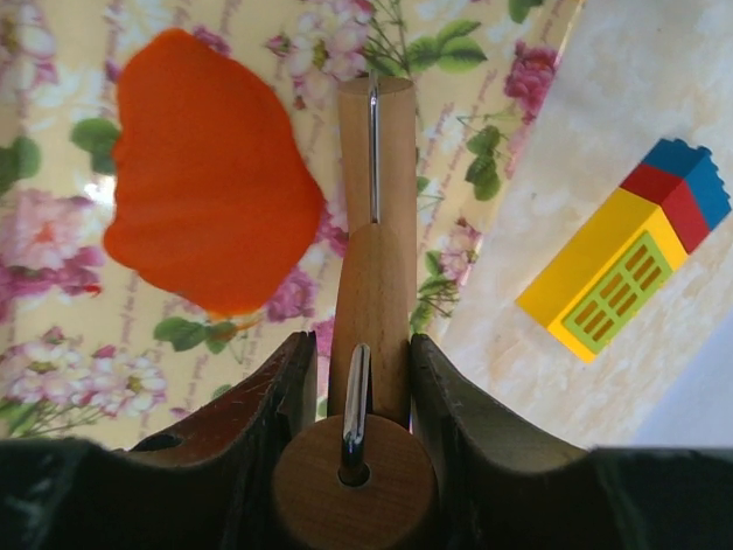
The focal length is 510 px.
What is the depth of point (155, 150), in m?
0.187
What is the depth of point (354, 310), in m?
0.146
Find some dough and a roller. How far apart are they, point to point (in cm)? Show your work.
Dough: at (204, 189), depth ≈ 20.1 cm
Roller: at (376, 200), depth ≈ 19.5 cm
Offset across the image ≈ 6.8 cm
Depth offset = 20.1 - 19.5 = 0.6 cm
Total distance = sqrt(offset across the image^2 + depth offset^2) = sqrt(6.8^2 + 0.6^2) = 6.8 cm
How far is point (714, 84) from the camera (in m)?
0.302
